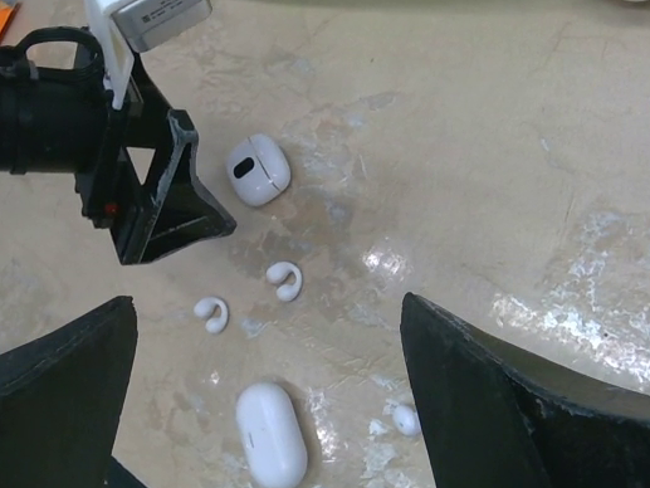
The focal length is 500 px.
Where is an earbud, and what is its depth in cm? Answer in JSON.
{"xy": [282, 269], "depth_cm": 34.6}
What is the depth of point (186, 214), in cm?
30.4
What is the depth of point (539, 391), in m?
0.08
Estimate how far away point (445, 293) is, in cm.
30.2
